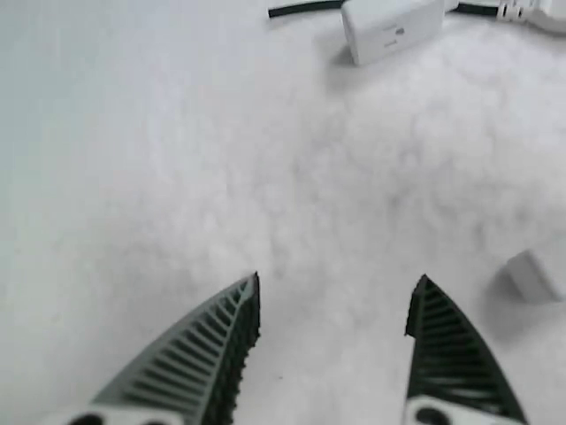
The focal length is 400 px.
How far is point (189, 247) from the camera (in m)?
0.19
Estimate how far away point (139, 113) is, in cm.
21.6
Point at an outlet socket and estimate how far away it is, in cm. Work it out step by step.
Position in the image: (389, 26)
Opposite edges: (345, 32), (437, 32)
Size in the image = 437 - 345 = 92 px
True size: about 4.2 cm
Depth = focal length * true size / size in the image = 400 * 4.2 / 92 = 18.3 cm
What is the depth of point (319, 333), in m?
0.17
